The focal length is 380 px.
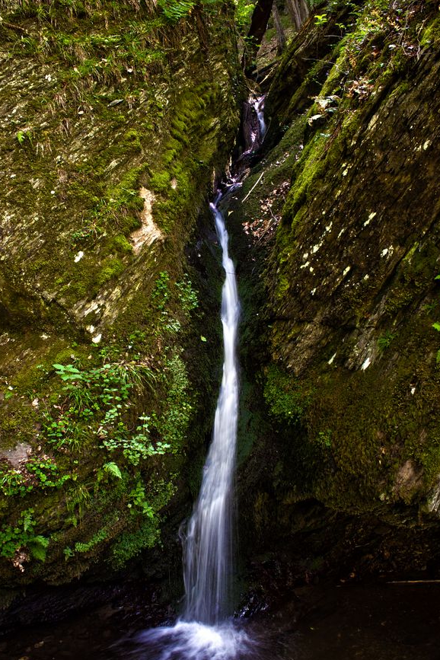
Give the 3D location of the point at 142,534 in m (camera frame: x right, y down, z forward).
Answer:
(-0.89, 2.35, 4.28)

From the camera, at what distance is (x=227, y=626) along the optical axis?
14.1ft

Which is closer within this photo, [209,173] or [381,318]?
[381,318]

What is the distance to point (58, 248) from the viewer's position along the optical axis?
15.3ft

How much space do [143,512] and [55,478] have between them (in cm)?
105

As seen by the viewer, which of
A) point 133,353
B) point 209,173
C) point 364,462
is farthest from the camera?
point 209,173

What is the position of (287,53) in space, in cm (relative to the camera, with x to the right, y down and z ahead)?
(162, -664, 926)

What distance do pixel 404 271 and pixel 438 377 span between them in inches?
44.9

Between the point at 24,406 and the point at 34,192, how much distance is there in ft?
8.77

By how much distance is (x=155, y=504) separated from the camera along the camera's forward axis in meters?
4.34

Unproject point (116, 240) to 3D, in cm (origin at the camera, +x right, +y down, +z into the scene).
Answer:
(-136, -117, 496)

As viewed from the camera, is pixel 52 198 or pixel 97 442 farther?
pixel 52 198

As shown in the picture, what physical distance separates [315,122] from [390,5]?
5.10 ft

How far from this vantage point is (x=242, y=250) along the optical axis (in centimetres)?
668

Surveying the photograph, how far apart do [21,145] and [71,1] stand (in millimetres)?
2410

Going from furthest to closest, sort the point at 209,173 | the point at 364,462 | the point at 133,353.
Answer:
the point at 209,173 → the point at 133,353 → the point at 364,462

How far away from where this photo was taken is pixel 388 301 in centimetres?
411

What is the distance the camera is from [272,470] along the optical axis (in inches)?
184

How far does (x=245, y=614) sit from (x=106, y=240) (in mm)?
4859

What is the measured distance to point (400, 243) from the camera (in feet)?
13.3

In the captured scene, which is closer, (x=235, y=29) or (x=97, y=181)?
(x=97, y=181)

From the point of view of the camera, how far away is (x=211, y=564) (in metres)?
4.66

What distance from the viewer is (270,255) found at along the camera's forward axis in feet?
19.2
